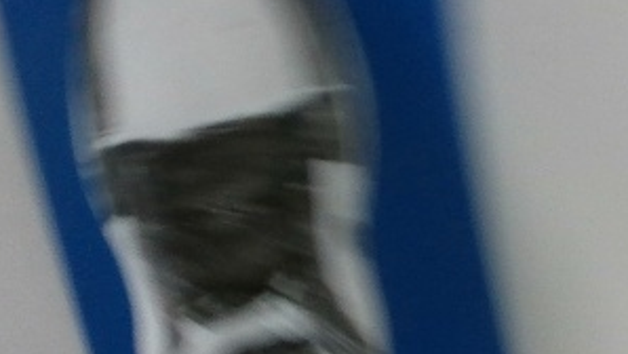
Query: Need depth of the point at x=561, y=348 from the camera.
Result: 9.6 in.
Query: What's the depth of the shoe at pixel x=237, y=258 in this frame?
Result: 7.0 in.
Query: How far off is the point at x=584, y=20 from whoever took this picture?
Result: 9.2 in.
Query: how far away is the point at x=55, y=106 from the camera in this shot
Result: 8.8 in.
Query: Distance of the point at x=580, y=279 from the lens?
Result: 9.5 in.
